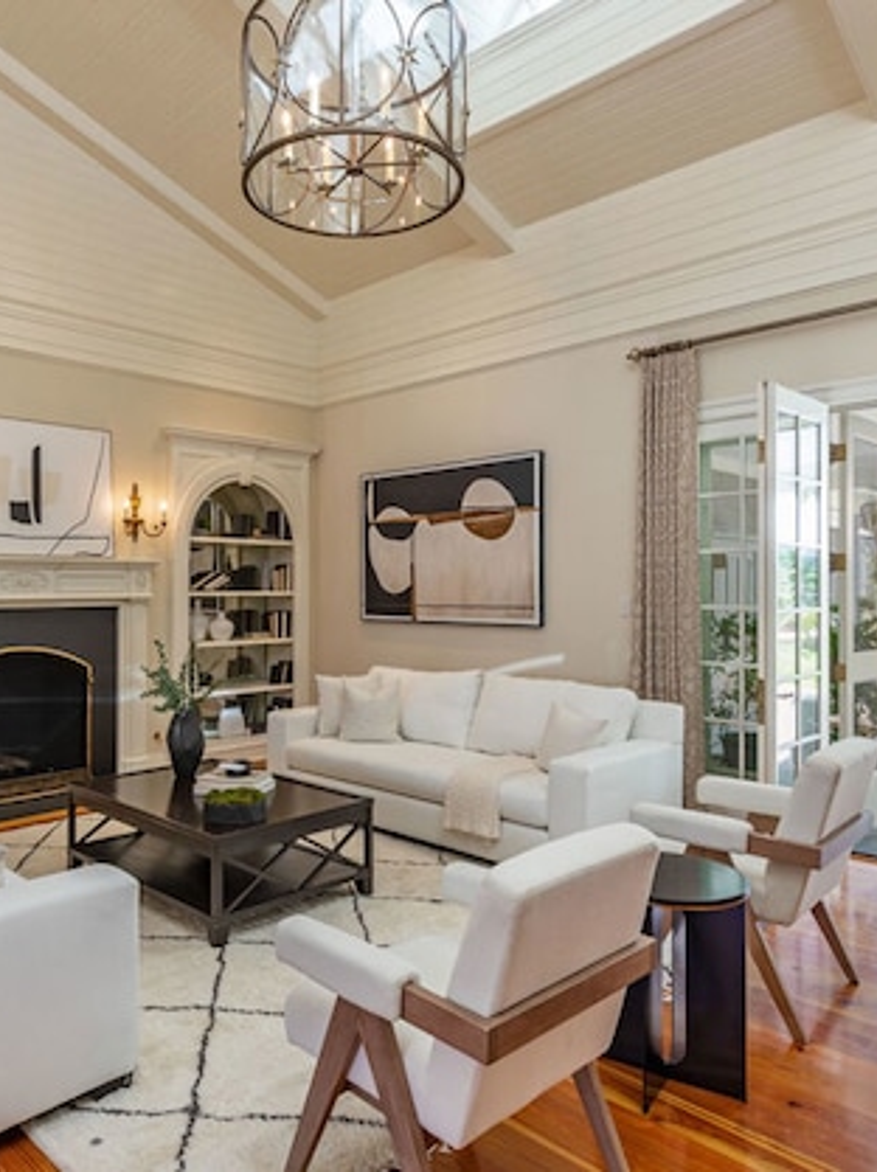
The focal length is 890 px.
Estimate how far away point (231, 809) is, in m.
3.56
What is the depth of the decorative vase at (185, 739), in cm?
419.9
